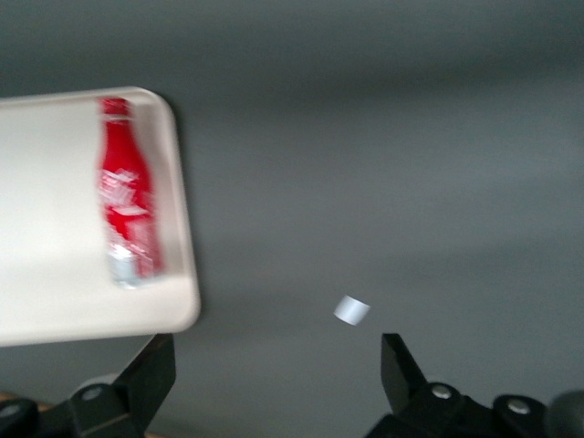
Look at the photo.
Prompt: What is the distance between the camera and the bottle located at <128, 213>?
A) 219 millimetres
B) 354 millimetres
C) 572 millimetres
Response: B

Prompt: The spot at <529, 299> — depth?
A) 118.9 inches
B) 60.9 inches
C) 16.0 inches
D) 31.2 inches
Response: C

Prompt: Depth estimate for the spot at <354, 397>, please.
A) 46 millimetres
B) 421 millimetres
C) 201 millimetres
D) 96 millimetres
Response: B

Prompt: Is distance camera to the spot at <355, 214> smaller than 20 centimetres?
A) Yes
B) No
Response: B

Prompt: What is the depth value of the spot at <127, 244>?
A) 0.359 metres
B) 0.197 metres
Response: A

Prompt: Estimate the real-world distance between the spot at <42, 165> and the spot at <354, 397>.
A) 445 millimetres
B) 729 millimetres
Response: A

